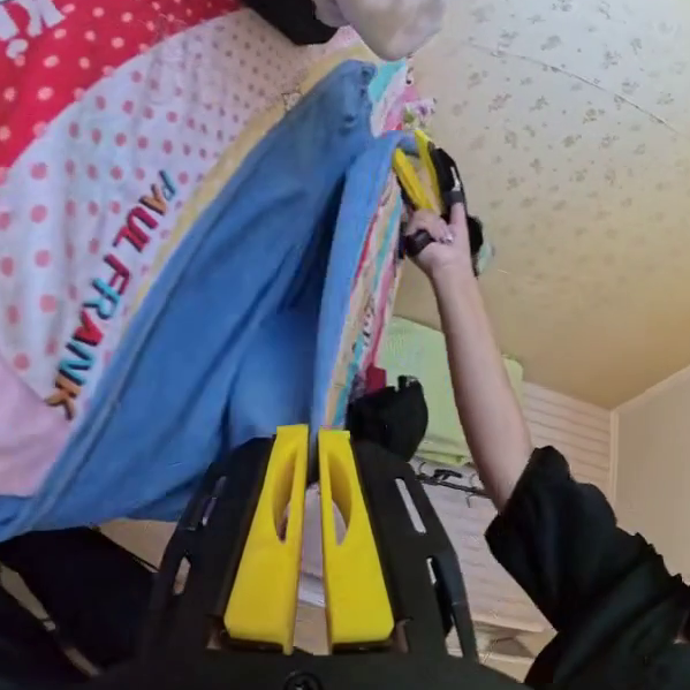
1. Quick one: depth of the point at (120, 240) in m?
0.16m
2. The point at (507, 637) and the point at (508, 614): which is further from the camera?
The point at (508, 614)
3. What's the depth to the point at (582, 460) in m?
2.55m
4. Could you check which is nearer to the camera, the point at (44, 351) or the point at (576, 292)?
The point at (44, 351)
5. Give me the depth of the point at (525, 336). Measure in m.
2.36m
